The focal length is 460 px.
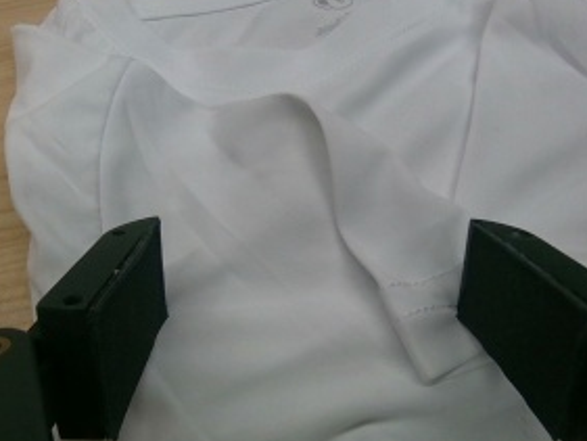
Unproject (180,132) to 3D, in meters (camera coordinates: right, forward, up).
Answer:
(-0.029, 0.116, 0.023)

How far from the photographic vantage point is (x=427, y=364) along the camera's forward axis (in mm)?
88

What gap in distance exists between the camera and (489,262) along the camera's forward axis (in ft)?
0.279

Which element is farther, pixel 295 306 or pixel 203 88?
pixel 203 88

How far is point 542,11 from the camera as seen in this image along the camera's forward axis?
156mm

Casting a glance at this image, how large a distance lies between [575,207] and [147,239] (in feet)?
0.321

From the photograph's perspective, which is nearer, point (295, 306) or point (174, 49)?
point (295, 306)

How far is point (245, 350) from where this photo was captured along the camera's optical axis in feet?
0.287

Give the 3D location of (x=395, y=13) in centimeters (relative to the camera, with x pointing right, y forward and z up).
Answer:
(3.5, 15.8, 7.2)

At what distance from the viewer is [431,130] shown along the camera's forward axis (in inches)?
4.91

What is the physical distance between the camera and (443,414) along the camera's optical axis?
3.35 inches

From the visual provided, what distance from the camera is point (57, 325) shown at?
0.200 ft

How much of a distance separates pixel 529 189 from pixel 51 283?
115 millimetres

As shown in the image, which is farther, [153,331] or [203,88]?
[203,88]

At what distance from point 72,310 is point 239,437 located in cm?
3.9

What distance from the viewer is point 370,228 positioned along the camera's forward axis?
10.2 cm

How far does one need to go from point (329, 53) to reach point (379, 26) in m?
0.024

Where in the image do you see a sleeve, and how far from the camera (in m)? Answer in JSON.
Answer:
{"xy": [372, 222], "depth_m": 0.103}
